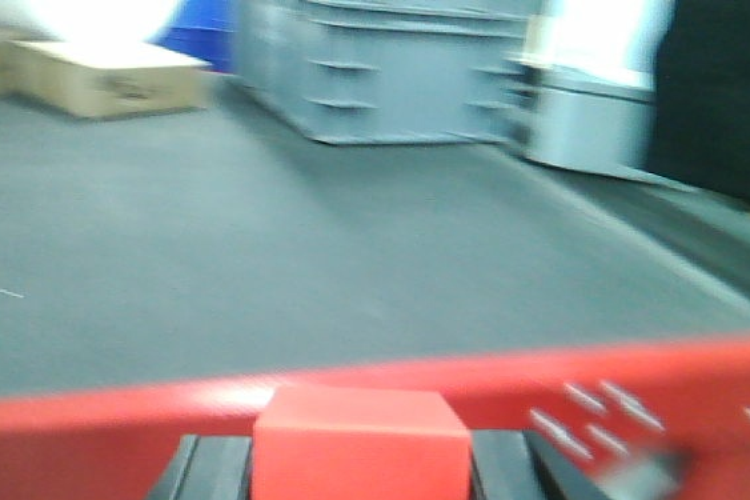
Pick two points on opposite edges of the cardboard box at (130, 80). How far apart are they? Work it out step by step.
True size ≈ 32.5 cm
Edges: (17, 79), (203, 82)
Size in the image = sqrt((203 - 17)^2 + (82 - 79)^2) = 186 px
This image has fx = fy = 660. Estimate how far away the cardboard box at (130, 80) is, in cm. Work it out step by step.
Distance = focal length * true size / size in the image = 660 * 32.5 / 186 = 115.3 cm
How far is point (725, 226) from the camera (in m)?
1.003
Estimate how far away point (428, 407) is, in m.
0.111
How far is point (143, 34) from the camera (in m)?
1.427
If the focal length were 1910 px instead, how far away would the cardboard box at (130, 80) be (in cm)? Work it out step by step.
Distance = focal length * true size / size in the image = 1910 * 32.5 / 186 = 333.7 cm
